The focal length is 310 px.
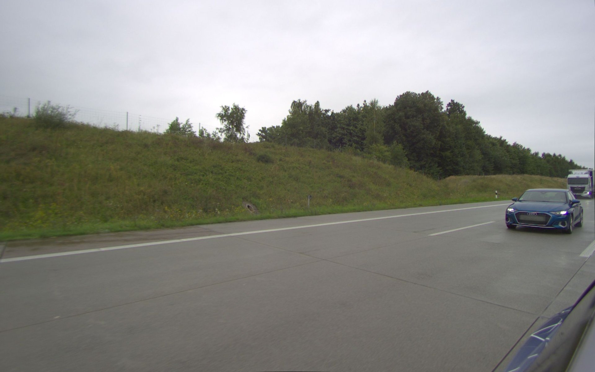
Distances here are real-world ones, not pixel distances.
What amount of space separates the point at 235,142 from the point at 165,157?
8.53 m

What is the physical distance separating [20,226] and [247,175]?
12399 mm

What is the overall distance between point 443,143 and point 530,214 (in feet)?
204

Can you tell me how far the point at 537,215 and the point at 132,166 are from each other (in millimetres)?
18611

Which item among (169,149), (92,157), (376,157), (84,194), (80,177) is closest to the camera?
(84,194)

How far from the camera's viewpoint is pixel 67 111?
62.0 ft

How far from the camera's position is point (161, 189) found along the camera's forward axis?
15.7 metres

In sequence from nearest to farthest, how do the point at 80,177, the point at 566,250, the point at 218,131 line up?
the point at 566,250 < the point at 80,177 < the point at 218,131

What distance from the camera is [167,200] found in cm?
1512

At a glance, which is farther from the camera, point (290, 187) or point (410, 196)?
point (410, 196)

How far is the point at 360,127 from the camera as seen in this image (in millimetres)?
70024

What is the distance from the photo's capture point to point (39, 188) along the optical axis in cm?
1296

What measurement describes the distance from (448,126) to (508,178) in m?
16.7

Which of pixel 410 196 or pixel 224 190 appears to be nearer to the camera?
pixel 224 190

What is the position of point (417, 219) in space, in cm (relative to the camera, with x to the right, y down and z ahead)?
(549, 156, 1365)

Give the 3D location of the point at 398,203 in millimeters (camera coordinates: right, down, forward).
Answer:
(7638, 1484, 22343)

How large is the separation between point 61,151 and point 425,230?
17928 mm

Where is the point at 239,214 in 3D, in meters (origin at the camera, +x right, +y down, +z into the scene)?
(-2.37, 1.36, 13.40)

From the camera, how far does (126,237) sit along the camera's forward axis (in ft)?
27.6

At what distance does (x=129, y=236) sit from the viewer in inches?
342

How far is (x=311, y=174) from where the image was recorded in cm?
2579

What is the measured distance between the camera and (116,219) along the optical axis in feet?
35.5

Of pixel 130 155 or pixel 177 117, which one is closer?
pixel 130 155
